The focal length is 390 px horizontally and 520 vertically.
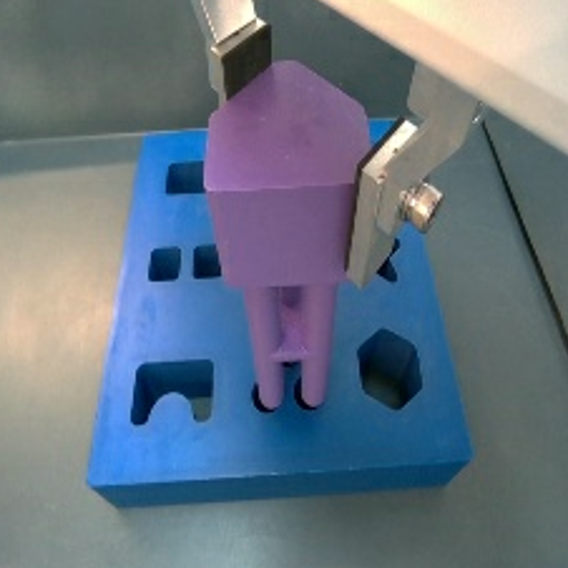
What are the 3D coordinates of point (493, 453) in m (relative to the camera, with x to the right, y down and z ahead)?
(0.150, 0.091, 0.279)

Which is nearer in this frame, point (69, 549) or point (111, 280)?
point (69, 549)

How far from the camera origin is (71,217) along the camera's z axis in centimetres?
37.4

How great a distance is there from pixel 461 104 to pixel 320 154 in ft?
0.162

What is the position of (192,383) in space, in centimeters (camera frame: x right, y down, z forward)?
(-6.4, 5.2, 27.5)

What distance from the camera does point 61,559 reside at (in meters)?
0.252

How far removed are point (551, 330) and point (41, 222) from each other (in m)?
0.461

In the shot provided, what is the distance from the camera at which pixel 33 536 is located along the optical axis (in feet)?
0.845

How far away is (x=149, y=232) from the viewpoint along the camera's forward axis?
0.301m

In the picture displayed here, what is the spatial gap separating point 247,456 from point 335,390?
62 mm

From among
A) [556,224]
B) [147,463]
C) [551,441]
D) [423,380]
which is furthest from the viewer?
[556,224]

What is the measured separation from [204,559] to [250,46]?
230 millimetres

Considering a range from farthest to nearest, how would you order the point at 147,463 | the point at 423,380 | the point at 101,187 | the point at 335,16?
the point at 101,187, the point at 335,16, the point at 423,380, the point at 147,463

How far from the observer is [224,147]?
0.138 m

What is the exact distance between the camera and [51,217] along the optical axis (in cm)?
37.4

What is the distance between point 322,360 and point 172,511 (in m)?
0.142

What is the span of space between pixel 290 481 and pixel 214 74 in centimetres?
17.7

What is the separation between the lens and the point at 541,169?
349 millimetres

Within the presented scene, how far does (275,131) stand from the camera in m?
0.140

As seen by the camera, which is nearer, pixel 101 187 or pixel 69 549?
pixel 69 549

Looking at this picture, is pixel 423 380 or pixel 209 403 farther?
pixel 209 403

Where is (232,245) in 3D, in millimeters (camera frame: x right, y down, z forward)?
(-19, -11, 145)

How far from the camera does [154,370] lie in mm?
260
